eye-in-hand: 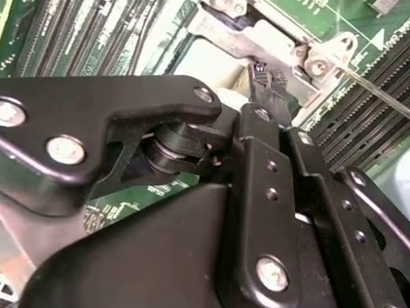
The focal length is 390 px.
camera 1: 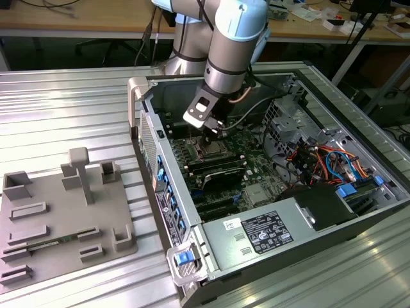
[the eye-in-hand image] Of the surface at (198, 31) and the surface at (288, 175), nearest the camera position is the surface at (288, 175).
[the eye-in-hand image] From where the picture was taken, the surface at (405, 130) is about 171 mm away.
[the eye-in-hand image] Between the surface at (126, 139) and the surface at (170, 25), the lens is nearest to the surface at (126, 139).
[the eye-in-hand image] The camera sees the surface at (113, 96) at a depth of 96 mm.
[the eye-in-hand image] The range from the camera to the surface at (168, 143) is 115 mm.
